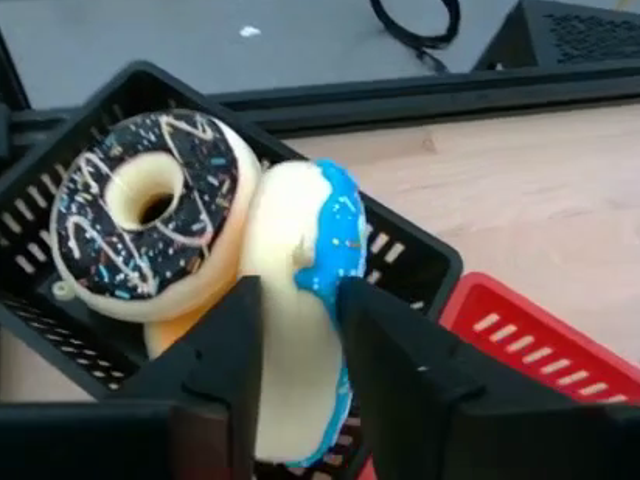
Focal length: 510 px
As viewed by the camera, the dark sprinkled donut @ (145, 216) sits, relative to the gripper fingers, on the left.
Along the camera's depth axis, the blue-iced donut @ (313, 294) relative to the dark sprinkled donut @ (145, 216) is closer.
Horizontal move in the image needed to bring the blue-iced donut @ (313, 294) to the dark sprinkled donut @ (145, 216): left.
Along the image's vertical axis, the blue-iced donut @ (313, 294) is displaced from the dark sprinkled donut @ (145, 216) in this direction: down.
